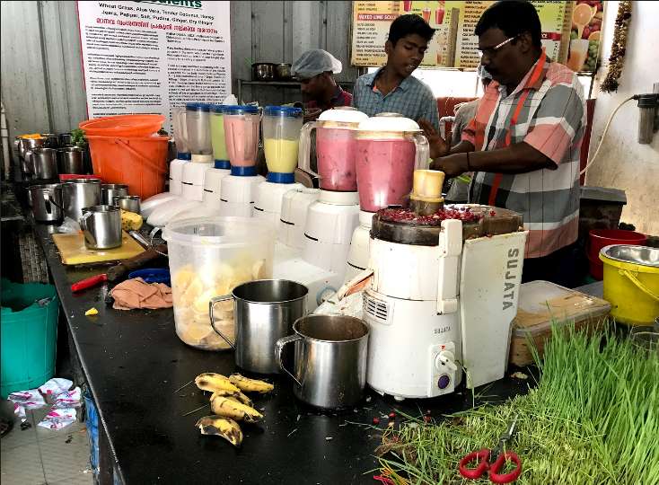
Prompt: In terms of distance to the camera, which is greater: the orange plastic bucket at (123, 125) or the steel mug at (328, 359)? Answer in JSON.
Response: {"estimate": "orange plastic bucket"}

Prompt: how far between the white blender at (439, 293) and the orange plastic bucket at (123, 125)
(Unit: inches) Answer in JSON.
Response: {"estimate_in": 74.0}

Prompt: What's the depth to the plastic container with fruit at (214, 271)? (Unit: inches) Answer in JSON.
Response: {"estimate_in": 49.4}

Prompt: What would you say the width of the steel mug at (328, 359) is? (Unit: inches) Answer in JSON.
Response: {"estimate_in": 5.2}

